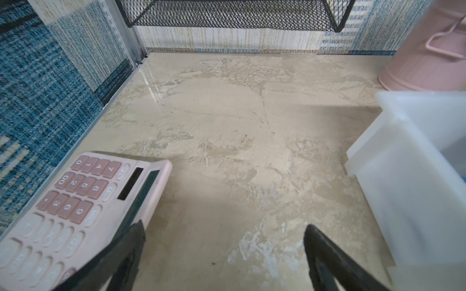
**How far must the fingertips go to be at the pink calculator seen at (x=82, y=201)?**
The fingertips are 15.1 centimeters from the pink calculator seen at (x=82, y=201).

